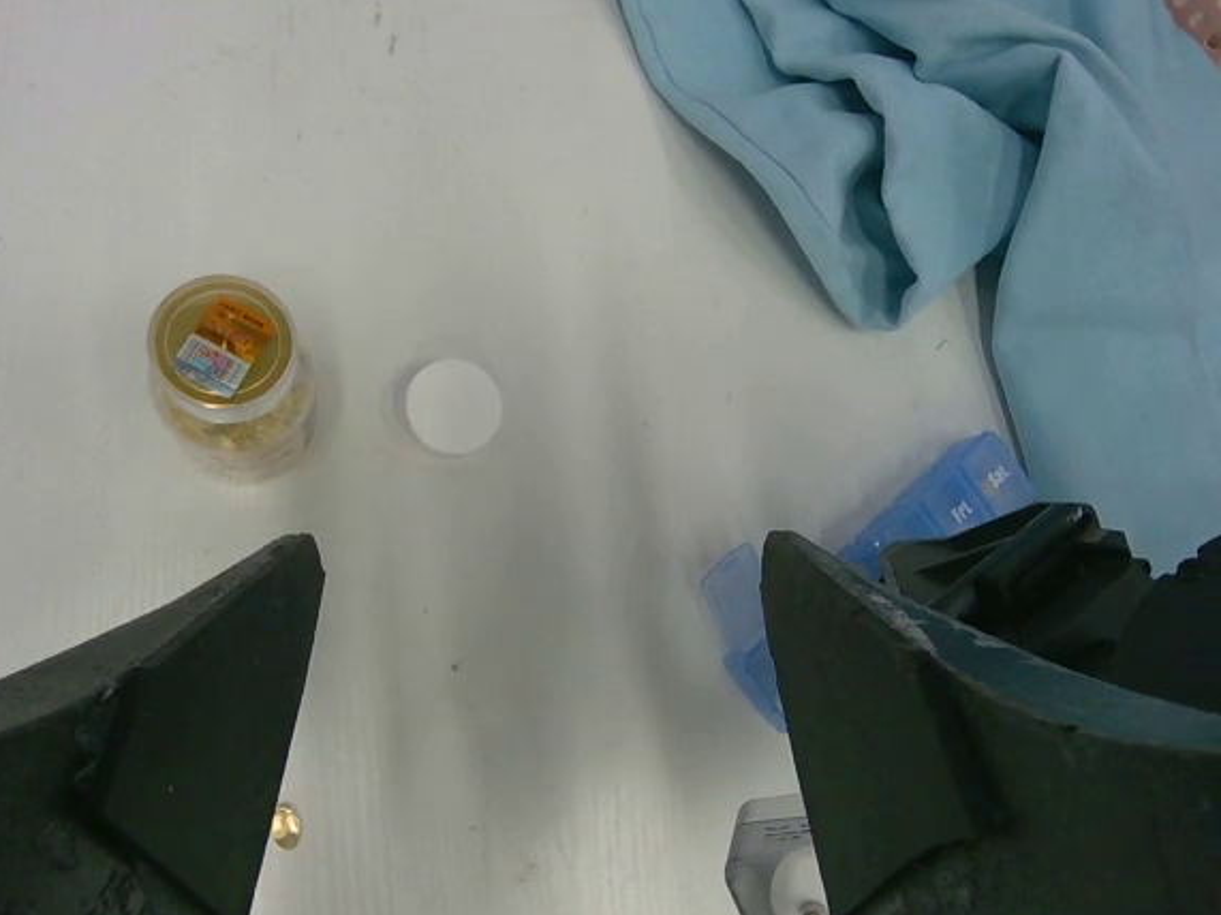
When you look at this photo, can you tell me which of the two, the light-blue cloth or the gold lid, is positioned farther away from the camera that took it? The light-blue cloth.
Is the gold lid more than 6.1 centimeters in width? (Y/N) N.
